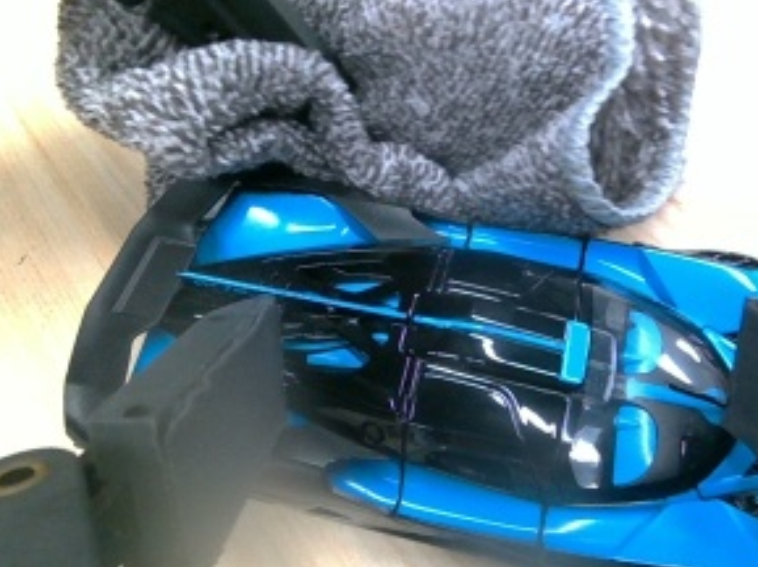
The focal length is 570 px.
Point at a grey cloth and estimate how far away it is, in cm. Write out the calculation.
Pixel: (507, 119)
Edge pixels: (72, 107), (688, 107)
Span in the image = 688 - 72 = 616 px
Physical span ≈ 12.3 cm
Depth = focal length * physical span / span in the image = 570 * 12.3 / 616 = 11.4 cm
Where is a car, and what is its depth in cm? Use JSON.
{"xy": [507, 358], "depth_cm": 9.6}
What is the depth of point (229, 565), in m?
0.112
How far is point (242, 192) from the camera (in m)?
0.119
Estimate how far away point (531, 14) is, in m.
0.109
